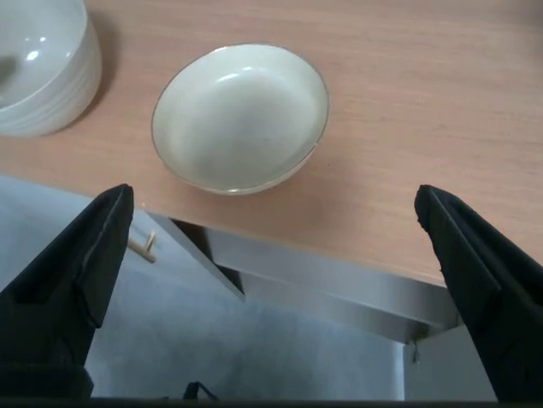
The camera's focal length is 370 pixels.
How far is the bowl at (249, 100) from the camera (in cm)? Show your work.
True size ~ 13.7 cm
Edges: (198, 186), (282, 48)
Size in pixels = sqrt((282 - 198)**2 + (186 - 48)**2) = 162 px
Distance from the camera = focal length * true size / size in pixels = 370 * 13.7 / 162 = 31.3 cm
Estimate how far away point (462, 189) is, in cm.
26.5
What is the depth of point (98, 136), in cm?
33.4
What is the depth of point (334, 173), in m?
0.285
